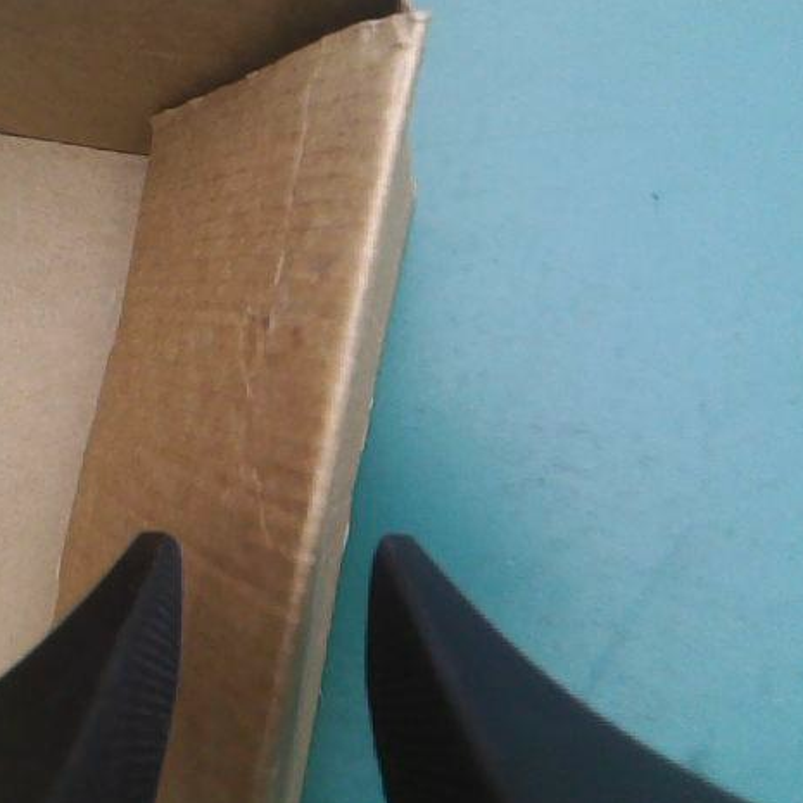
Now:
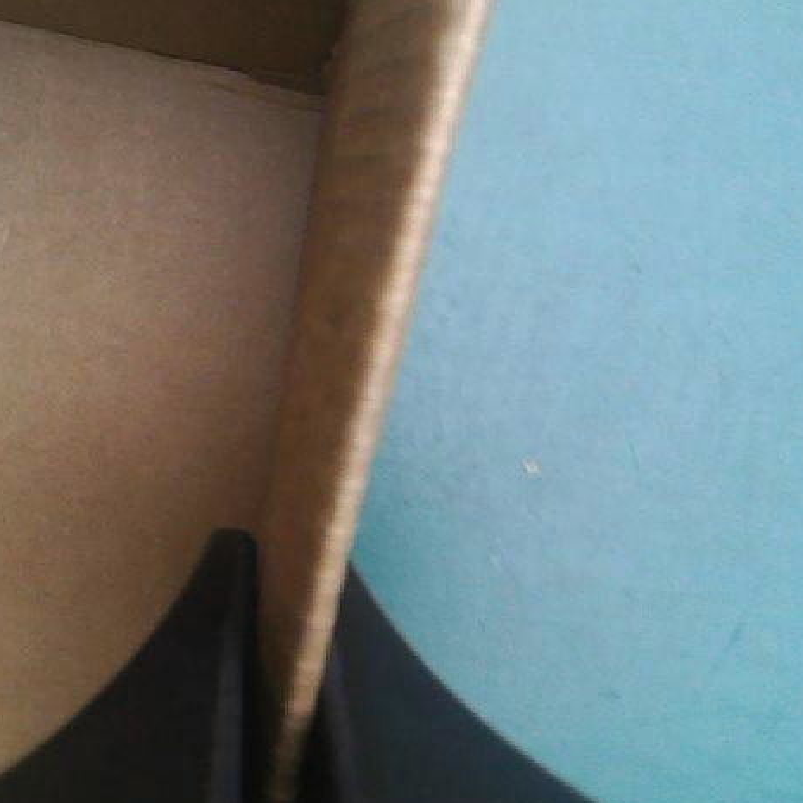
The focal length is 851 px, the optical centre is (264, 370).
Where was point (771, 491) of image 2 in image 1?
hidden
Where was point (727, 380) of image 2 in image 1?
hidden
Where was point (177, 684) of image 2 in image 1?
on the gripper
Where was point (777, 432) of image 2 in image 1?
hidden
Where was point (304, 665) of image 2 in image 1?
on the gripper
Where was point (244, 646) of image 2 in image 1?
on the gripper
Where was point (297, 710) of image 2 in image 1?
on the gripper
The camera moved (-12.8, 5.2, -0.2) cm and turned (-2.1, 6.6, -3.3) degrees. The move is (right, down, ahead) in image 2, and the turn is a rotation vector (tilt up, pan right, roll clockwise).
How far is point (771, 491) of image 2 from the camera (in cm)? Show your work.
Same point in image 1: hidden, so can't triangulate
Depth by eye ≈ 23.6 cm
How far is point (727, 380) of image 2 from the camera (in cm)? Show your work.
Same point in image 1: hidden, so can't triangulate
Depth by eye ≈ 23.9 cm
